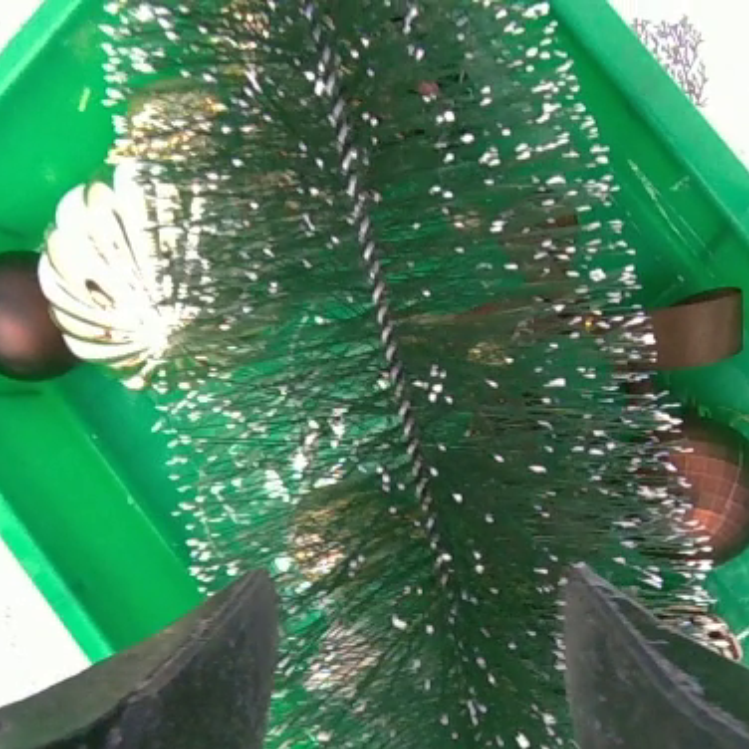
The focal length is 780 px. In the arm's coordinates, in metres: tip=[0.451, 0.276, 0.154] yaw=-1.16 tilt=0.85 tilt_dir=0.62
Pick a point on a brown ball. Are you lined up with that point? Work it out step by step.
Brown ball: pixel (8, 329)
Going straight down, the gripper lands at: (451, 561)
Error right in the picture ≈ -0.168 m
Error up in the picture ≈ 0.070 m
Picture right, in the arm's axes = (cos(yaw), sin(yaw)) = (cos(-1.16), sin(-1.16)) = (0.399, -0.917)
Picture up, in the arm's axes = (-sin(yaw), cos(yaw)) = (0.917, 0.399)
Move = error right × picture right + error up × picture up = -0.168 × (0.399, -0.917) + 0.070 × (0.917, 0.399) = (-0.003, 0.182) m
Goal = tip + move = (0.451, 0.276) + (-0.003, 0.182) = (0.448, 0.458) m
Distance to move = √((-0.003)² + 0.182²) = 0.182 m
Lined up (within 0.02 m)? 0.182 ≥ 0.02, so no
